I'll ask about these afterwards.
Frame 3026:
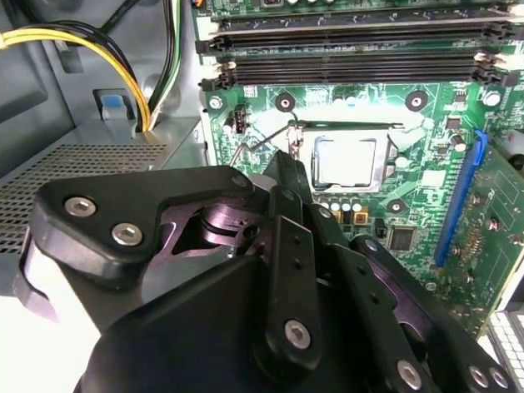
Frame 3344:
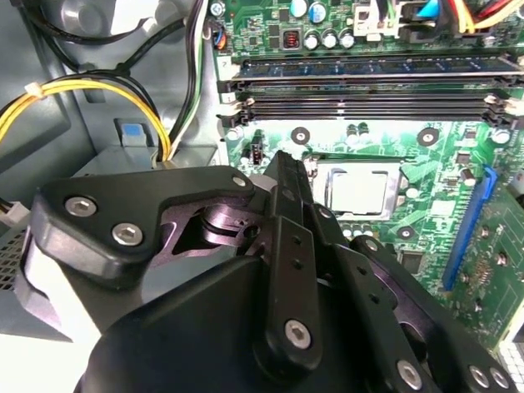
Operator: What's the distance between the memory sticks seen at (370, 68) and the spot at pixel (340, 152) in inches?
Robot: 2.5
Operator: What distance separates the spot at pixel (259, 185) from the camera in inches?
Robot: 5.1
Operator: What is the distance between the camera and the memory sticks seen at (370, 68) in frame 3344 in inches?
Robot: 6.2
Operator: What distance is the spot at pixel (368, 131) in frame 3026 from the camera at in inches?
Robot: 7.8
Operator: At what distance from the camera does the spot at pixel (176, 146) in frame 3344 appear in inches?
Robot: 8.4
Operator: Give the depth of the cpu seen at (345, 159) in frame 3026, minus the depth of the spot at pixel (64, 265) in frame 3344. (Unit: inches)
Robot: 5.6
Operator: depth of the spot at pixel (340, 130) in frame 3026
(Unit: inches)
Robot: 7.9
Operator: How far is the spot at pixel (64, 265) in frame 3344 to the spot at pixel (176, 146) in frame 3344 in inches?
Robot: 6.1
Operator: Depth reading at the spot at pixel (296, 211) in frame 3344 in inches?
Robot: 4.5
